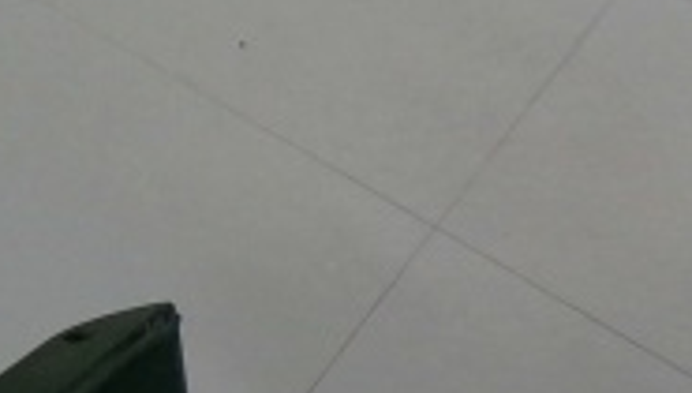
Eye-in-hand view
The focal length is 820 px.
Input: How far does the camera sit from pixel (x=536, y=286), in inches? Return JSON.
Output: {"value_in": 7.1}
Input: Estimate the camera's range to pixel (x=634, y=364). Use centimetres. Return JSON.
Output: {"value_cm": 16.7}
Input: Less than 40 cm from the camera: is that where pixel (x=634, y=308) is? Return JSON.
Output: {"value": true}
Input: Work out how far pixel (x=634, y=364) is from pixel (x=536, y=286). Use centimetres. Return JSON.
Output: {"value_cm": 2.8}
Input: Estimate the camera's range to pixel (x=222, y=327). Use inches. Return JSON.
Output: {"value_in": 7.6}
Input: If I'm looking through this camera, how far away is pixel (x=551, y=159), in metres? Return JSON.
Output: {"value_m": 0.196}
